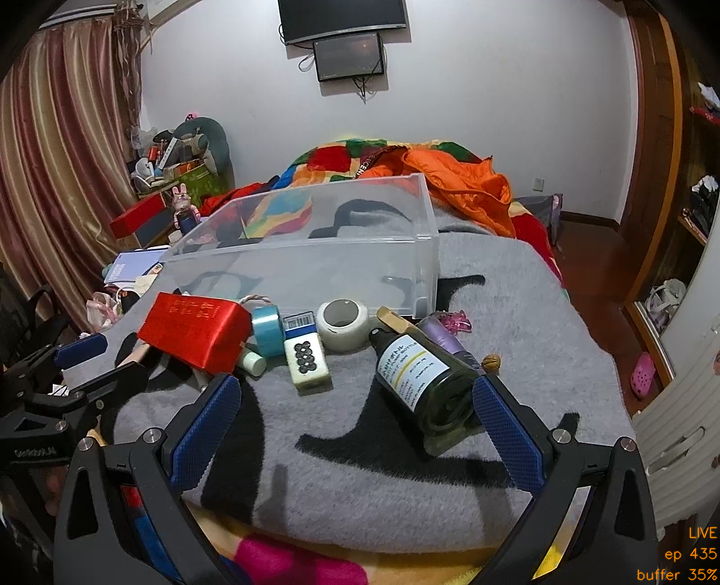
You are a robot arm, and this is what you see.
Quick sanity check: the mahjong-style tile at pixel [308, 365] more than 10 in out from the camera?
No
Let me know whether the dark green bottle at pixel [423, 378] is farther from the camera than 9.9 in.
No
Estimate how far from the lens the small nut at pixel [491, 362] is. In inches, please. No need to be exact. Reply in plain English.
It's about 7 in away.
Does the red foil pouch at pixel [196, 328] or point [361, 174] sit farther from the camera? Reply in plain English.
Point [361, 174] is deeper.
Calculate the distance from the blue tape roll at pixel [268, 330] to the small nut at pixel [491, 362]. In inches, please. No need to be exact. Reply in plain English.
Somewhere around 6 in.
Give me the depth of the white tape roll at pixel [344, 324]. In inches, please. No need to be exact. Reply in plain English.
Somewhere near 8 in.
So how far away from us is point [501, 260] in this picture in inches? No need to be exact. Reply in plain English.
Roughly 11 in from the viewpoint.
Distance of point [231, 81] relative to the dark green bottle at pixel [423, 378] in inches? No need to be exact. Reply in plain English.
Around 84 in.
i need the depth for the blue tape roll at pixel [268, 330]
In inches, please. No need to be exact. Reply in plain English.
Maybe 7 in.
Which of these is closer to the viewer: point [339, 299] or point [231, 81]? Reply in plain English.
Point [339, 299] is closest.
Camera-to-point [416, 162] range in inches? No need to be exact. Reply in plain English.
That's 20 in.
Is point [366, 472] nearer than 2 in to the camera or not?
No
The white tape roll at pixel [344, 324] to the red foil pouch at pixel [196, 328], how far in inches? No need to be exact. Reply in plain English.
~4 in
